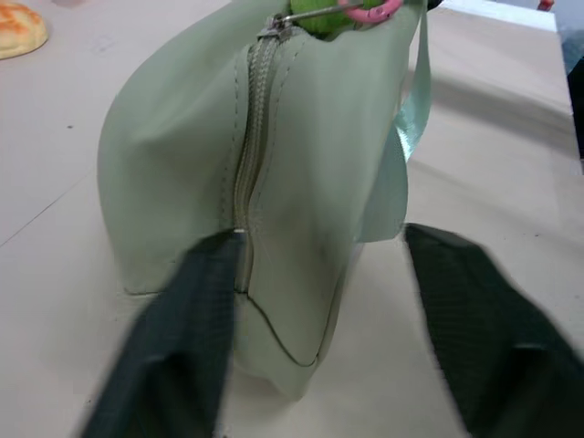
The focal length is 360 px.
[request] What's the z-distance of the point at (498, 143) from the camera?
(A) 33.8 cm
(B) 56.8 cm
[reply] A
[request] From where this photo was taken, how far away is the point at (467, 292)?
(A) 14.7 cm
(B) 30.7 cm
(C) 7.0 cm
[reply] C
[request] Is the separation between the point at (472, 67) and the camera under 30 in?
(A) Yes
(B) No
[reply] A
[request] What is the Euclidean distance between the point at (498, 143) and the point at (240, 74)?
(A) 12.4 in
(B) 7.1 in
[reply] A
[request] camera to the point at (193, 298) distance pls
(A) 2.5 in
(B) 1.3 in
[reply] A
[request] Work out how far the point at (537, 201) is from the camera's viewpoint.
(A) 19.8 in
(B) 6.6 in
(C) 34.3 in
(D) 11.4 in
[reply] D
